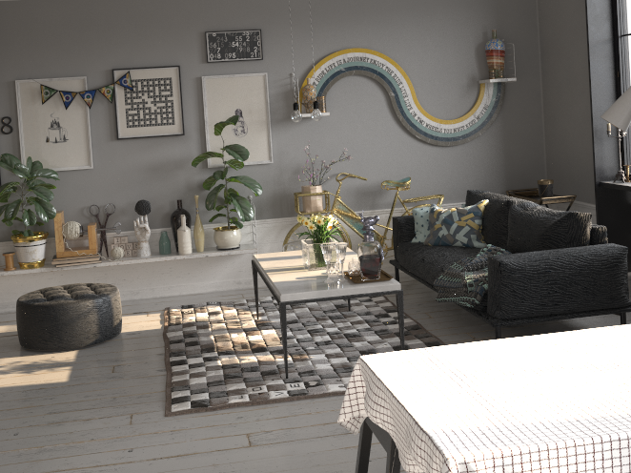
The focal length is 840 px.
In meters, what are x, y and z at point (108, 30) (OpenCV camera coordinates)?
(-1.78, -1.76, 7.06)

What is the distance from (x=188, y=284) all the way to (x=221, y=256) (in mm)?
382

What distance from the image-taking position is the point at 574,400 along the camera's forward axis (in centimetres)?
220

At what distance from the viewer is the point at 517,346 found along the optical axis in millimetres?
2672

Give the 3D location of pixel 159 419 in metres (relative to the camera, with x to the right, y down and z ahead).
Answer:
(-0.81, 0.94, 4.50)

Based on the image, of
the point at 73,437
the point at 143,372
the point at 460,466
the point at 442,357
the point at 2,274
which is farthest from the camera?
the point at 2,274

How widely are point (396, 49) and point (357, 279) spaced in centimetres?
314

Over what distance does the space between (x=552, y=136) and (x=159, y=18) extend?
3.72 metres

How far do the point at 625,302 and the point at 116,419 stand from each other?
10.1ft

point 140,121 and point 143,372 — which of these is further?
point 140,121

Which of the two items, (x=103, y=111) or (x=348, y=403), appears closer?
(x=348, y=403)

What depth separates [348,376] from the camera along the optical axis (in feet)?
16.2

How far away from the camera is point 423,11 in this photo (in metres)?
7.55

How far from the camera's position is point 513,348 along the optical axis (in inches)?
105

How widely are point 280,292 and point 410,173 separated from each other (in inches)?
123

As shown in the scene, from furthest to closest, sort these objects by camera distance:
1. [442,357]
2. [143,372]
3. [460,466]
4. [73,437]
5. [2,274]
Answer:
1. [2,274]
2. [143,372]
3. [73,437]
4. [442,357]
5. [460,466]

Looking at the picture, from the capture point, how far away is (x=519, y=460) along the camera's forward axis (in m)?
1.92

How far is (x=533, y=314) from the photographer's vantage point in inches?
204

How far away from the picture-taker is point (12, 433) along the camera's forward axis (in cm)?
442

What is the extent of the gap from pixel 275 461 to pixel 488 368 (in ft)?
5.52

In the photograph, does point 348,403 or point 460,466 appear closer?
point 460,466

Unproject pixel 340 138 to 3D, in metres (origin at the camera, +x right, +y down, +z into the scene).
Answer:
(0.23, -0.88, 7.57)

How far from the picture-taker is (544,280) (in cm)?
512
